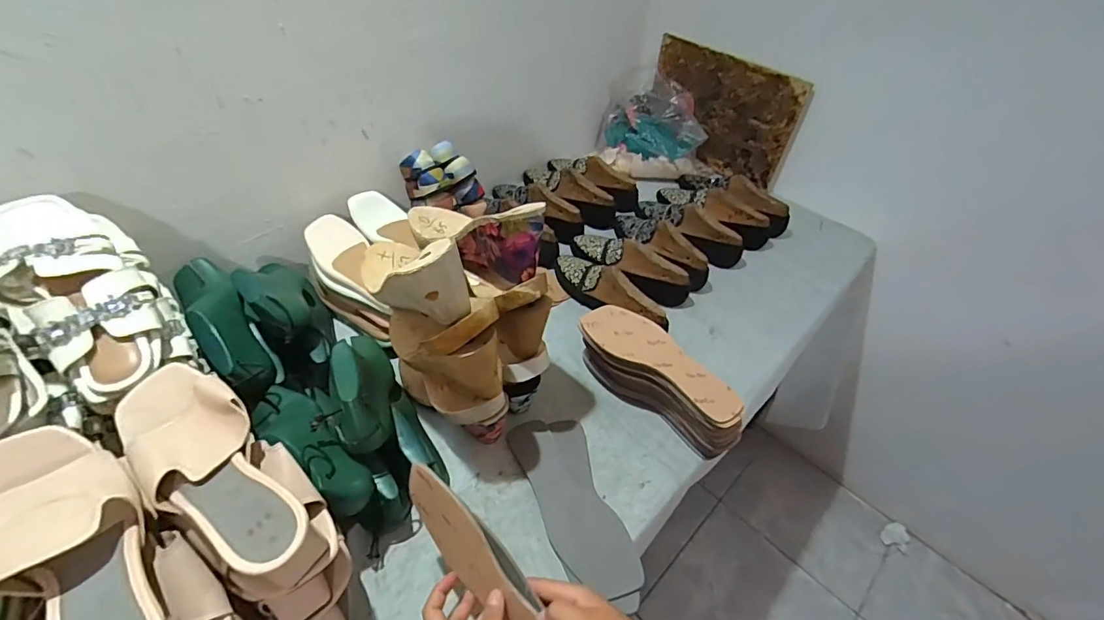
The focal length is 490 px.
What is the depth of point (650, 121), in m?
1.11
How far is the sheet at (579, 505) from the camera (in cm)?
63.4
